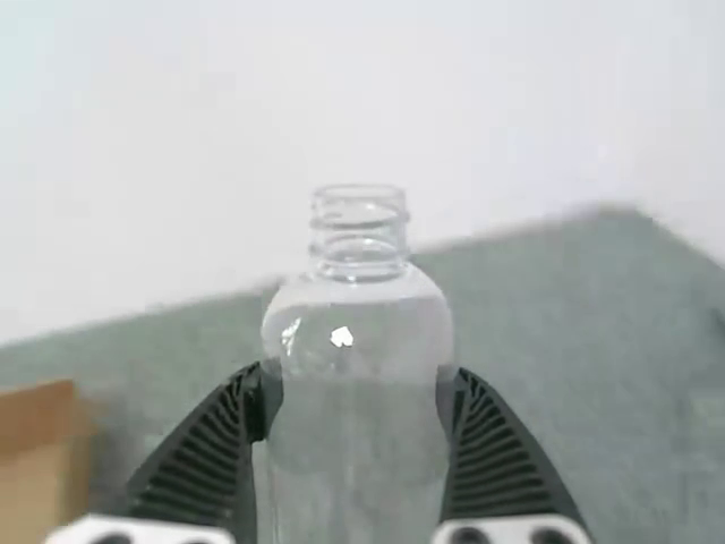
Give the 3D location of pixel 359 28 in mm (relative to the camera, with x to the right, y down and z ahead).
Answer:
(-11, -206, 434)

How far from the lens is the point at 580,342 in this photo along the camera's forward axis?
0.409 meters

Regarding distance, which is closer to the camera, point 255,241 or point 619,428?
point 619,428

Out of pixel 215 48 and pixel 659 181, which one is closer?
pixel 215 48

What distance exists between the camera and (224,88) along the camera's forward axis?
430 millimetres

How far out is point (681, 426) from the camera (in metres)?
0.342

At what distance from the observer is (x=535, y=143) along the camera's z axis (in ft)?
1.752

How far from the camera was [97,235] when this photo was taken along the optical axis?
468mm

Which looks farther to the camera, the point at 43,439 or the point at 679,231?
the point at 679,231

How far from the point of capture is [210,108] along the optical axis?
43.0 centimetres

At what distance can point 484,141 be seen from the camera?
514 millimetres

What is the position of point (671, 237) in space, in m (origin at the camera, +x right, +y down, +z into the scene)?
(0.304, -0.036, 0.523)

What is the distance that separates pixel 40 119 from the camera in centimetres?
41.6

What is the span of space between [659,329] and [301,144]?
341mm

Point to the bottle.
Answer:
(357,341)

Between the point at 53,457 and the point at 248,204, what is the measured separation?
253 mm

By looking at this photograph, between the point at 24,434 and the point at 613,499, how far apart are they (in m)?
0.405

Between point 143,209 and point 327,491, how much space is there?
15.97 inches
